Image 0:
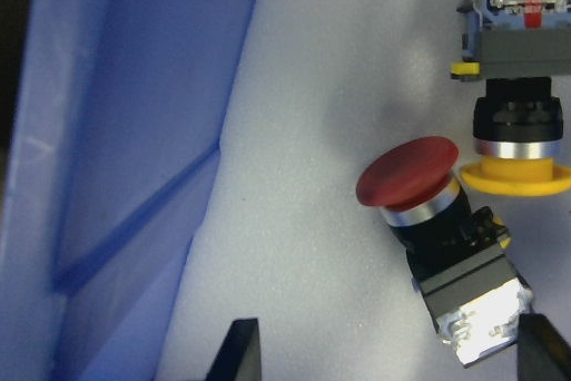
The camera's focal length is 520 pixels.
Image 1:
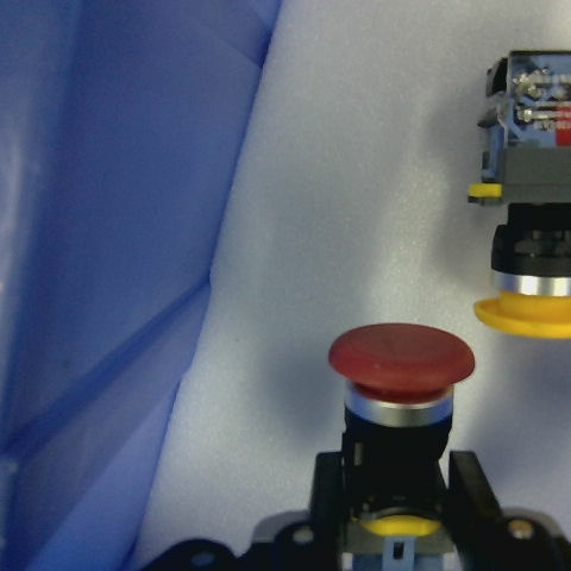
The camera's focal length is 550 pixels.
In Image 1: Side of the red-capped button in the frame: right.
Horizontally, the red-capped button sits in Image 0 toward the right.
